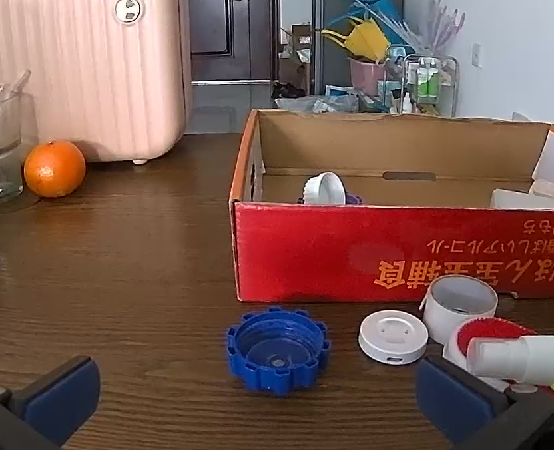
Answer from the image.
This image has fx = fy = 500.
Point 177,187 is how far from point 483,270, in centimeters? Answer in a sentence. As the crow flies, point 483,270 to point 177,187 is 31.0 cm.
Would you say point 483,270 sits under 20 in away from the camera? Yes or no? Yes
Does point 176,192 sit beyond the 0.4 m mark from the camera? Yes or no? Yes
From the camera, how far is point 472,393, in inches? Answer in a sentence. In camera coordinates, point 472,393 has a depth of 4.0 in.
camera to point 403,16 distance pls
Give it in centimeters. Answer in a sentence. Along the camera's viewing axis, point 403,16 is 284.5 cm out.
